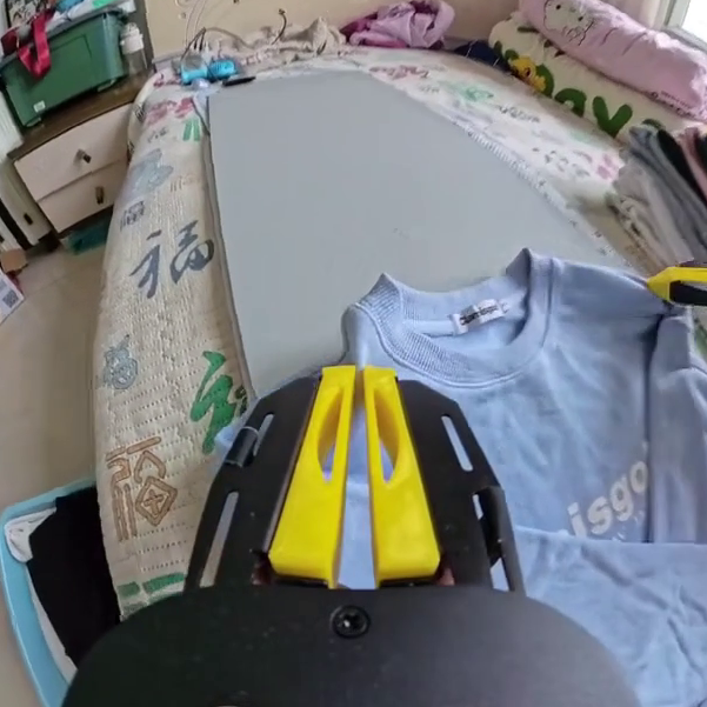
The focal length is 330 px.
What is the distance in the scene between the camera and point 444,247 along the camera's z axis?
369mm

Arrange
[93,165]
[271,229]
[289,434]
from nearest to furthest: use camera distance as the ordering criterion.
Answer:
1. [289,434]
2. [271,229]
3. [93,165]

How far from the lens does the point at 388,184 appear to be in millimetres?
439

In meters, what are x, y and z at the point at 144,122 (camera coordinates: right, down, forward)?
(-0.595, -0.653, 0.687)

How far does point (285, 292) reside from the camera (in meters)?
0.326

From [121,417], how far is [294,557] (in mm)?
318

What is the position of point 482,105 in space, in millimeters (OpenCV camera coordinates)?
(358, -699, 729)

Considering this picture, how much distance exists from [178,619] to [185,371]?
296 mm

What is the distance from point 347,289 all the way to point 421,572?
29.3 cm

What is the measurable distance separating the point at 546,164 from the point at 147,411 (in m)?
0.785

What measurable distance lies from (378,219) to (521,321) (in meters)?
0.213

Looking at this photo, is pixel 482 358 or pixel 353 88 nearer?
pixel 482 358

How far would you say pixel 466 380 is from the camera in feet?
0.880

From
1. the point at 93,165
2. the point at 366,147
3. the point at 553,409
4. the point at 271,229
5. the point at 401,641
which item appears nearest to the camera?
the point at 401,641

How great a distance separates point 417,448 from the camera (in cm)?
8.7

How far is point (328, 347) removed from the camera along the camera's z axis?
11.59 inches

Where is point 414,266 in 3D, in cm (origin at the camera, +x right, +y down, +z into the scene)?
(6.7, -9.5, 35.0)

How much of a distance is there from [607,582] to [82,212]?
1.770m

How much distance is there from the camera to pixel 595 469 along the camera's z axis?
23.0cm

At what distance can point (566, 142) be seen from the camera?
0.640 meters

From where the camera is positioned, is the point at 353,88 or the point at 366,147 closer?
the point at 366,147

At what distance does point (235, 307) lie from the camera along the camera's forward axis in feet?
1.046

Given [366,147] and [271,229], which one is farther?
[366,147]
